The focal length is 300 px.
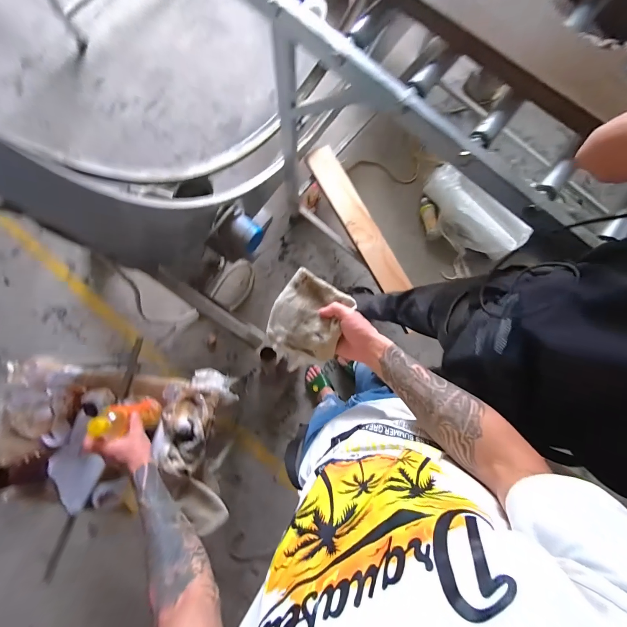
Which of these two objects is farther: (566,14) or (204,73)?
(204,73)

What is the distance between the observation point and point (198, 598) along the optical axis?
1.254ft

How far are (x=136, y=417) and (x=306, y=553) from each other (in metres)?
0.468

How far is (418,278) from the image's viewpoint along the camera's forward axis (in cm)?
153.0

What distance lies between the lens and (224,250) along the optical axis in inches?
40.29

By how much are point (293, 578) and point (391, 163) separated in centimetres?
151.9

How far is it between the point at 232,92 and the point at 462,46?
1303 mm

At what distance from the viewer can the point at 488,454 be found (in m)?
0.352

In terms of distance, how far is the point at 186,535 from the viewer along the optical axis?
45.8cm

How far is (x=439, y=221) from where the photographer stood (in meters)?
1.394

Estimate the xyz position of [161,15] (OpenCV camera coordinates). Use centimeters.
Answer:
(-69.0, -135.5, 135.7)

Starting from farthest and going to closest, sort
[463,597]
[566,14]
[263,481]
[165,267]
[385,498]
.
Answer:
[263,481]
[165,267]
[566,14]
[385,498]
[463,597]

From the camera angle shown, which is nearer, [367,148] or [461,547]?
[461,547]

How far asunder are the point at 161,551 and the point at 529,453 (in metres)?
0.516

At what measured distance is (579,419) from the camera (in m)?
0.396

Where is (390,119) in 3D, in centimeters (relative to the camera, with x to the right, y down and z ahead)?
(33.2, -83.8, 129.3)

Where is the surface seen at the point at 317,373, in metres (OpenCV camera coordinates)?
(0.019, 0.265, 1.310)

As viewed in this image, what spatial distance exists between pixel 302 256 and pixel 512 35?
0.982 meters

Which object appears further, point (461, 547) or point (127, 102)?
point (127, 102)

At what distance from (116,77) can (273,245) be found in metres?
1.045

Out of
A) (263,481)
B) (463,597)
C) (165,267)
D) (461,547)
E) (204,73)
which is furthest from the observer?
(204,73)

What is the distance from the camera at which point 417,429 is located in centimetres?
44.2

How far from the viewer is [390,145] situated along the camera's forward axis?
135.7cm
